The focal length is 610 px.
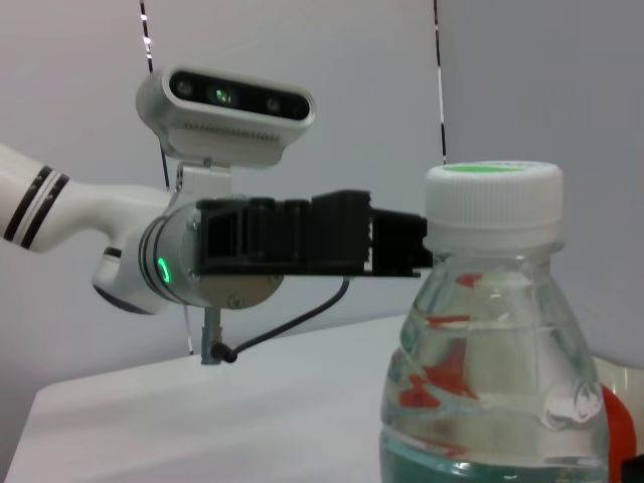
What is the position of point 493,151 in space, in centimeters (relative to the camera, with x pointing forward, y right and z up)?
(80.9, 21.8, 12.1)

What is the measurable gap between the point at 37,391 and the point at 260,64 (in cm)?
51.9

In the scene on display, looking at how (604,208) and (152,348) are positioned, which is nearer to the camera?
(604,208)

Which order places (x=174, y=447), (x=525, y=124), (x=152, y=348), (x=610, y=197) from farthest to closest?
(x=152, y=348) → (x=525, y=124) → (x=610, y=197) → (x=174, y=447)

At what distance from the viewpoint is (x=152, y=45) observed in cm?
79.7

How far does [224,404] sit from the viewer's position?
2.132ft

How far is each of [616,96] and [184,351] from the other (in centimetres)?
61.7

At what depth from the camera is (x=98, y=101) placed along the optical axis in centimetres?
78.5

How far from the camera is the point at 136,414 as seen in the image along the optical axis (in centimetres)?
64.7

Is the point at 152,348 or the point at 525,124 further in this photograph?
the point at 152,348

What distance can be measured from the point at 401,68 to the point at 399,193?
180 millimetres

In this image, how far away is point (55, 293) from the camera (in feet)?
2.572

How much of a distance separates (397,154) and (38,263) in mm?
509

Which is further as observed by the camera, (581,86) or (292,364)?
(292,364)

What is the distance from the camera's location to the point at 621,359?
0.656m

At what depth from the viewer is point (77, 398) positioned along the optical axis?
27.84 inches

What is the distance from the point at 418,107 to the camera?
2.952ft

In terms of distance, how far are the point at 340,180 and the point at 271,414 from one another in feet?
1.256

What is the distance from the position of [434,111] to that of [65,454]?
0.654m

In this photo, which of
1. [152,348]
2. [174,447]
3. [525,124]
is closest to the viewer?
[174,447]

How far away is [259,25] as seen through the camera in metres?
0.829

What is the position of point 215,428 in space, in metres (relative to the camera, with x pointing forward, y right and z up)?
(0.595, -0.109, -0.180)

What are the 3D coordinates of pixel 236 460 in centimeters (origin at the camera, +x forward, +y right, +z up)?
(52.6, -7.9, -18.6)
